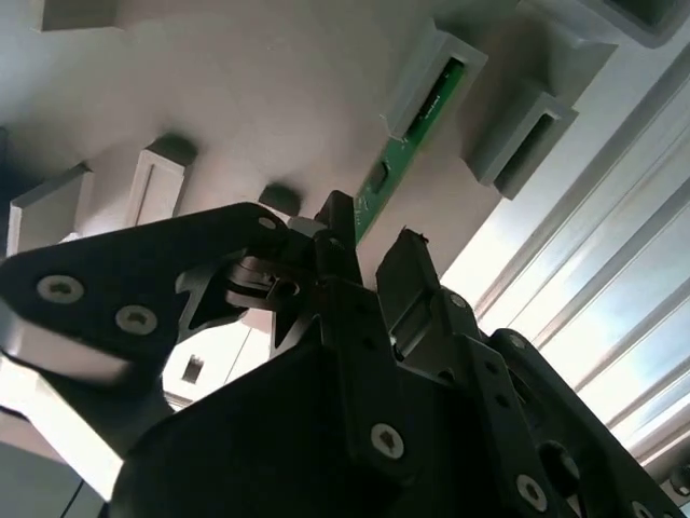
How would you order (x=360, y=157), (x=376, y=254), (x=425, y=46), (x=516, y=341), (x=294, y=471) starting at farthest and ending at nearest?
(x=376, y=254), (x=360, y=157), (x=425, y=46), (x=516, y=341), (x=294, y=471)

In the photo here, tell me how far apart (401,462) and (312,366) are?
25 mm

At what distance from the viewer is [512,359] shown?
11.6 centimetres

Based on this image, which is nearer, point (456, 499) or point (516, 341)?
point (456, 499)

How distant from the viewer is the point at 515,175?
0.149 metres

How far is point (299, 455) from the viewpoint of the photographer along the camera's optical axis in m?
0.065

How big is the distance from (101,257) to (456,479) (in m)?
0.075

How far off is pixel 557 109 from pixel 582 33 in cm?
2.6

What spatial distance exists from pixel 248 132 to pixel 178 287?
100 mm

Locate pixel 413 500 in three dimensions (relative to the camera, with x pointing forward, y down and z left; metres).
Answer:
(0.066, 0.038, -0.011)

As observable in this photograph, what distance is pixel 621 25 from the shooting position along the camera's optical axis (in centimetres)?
11.1

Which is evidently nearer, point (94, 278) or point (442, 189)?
point (94, 278)

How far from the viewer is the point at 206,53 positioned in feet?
0.503

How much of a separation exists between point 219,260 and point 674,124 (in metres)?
0.178

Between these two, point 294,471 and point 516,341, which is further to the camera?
point 516,341

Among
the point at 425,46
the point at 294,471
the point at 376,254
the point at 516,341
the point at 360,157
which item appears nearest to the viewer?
the point at 294,471

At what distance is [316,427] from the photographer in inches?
2.78

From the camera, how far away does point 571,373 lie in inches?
9.22

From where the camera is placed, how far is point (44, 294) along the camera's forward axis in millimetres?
67

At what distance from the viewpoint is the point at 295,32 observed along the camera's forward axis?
0.488ft

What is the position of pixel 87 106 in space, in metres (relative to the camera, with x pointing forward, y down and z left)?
(0.165, -0.058, 0.100)

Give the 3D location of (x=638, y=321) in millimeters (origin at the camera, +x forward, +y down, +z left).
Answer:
(213, 33, -149)

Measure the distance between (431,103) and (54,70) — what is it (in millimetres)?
141
